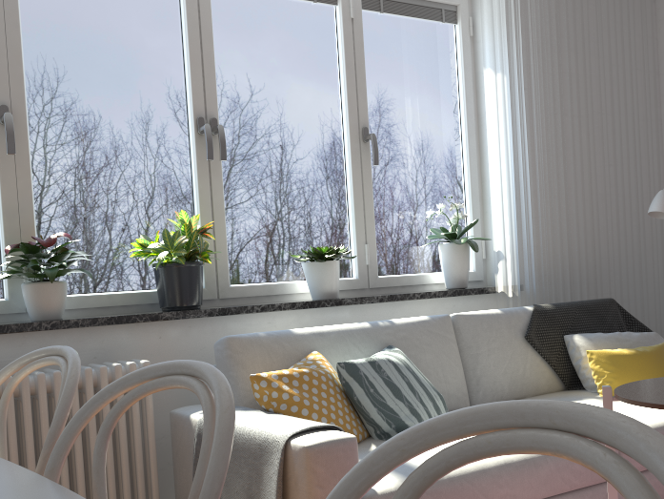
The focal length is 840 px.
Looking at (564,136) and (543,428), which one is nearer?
(543,428)

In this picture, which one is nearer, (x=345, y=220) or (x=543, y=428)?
(x=543, y=428)

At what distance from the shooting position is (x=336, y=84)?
3.95 m

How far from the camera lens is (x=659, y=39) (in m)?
4.82

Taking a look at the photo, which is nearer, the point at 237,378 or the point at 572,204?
the point at 237,378

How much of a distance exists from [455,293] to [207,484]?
3.06 meters

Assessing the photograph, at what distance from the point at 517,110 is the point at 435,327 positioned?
4.20ft

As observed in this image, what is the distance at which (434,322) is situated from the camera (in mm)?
3433

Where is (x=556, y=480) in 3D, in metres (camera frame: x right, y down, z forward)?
(0.71, 0.73, 2.61)

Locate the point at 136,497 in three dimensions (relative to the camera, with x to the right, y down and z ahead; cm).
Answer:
(-67, 85, 287)

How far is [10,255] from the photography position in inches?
122

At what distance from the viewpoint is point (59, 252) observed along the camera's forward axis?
3.11 m

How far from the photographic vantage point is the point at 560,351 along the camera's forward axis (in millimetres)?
3681

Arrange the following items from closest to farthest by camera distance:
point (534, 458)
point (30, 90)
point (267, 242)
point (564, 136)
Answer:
point (534, 458) → point (30, 90) → point (267, 242) → point (564, 136)

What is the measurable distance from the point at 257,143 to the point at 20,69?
0.99 meters

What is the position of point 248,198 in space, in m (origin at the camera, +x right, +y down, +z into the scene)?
(-0.36, -0.21, 3.67)

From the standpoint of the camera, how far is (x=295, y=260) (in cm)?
370

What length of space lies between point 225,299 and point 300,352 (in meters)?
0.62

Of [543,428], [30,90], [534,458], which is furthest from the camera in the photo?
[30,90]

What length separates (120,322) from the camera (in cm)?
304

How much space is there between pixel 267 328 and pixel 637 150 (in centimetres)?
241

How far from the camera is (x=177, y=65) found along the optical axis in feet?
11.6

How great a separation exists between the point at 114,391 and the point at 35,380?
1.68 m
